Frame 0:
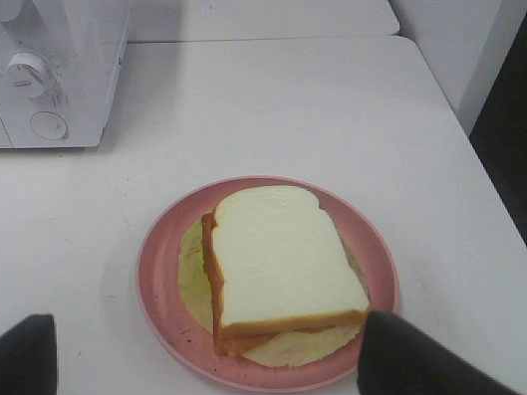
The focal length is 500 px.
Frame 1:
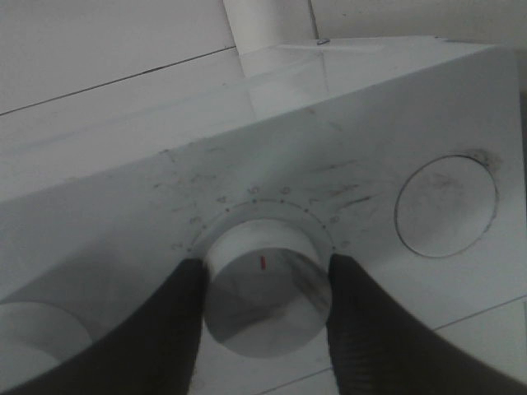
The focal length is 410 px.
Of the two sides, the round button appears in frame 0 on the left.
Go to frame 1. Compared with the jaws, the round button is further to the right in the image.
